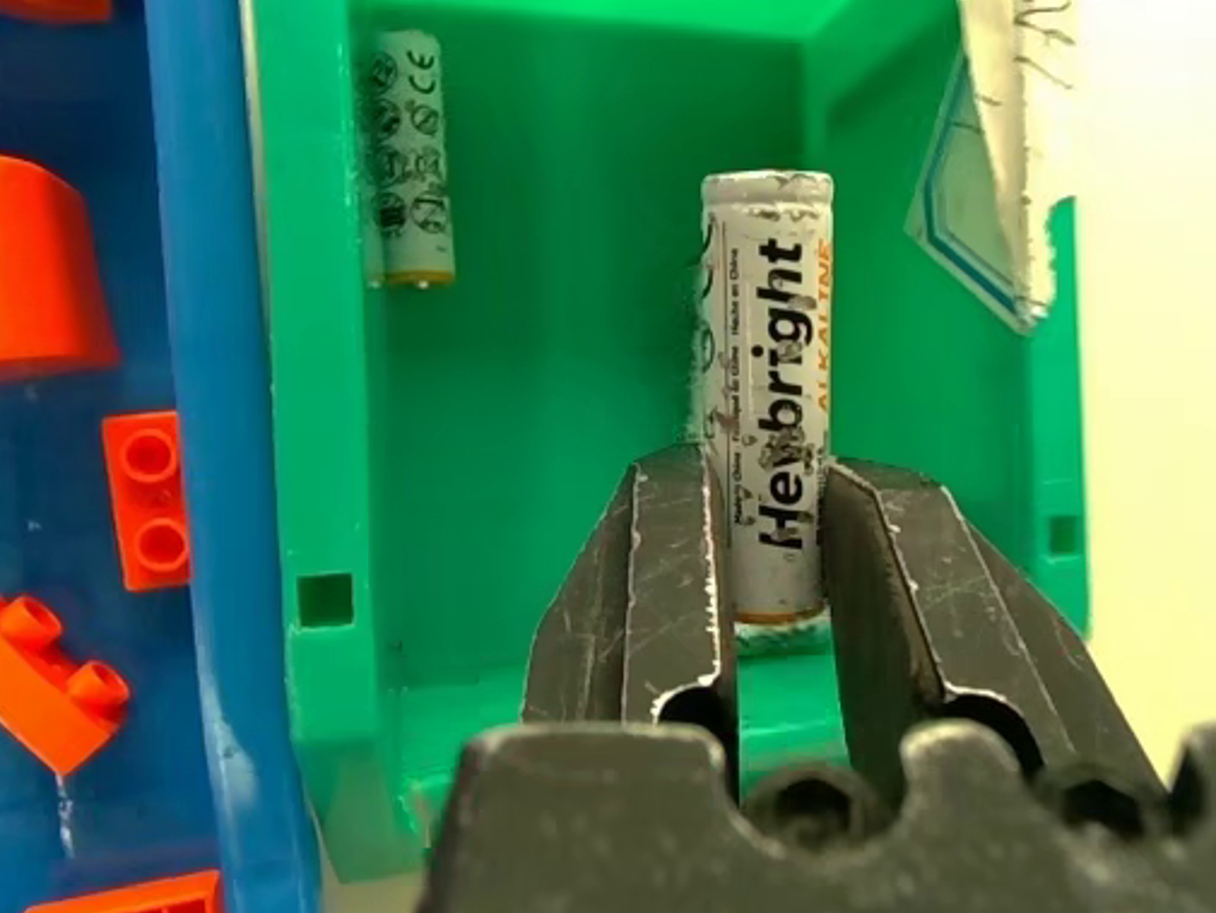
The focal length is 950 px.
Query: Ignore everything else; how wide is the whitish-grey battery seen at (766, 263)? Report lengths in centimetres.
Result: 1.4 centimetres.
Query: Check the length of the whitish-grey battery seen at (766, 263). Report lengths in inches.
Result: 1.9 inches.
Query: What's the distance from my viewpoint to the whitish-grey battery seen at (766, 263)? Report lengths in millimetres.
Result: 99 millimetres.
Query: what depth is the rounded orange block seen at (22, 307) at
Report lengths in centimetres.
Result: 15.1 centimetres.
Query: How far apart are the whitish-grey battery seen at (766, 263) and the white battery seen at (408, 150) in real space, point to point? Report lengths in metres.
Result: 0.114 metres.
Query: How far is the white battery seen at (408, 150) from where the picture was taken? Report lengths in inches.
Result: 7.3 inches.
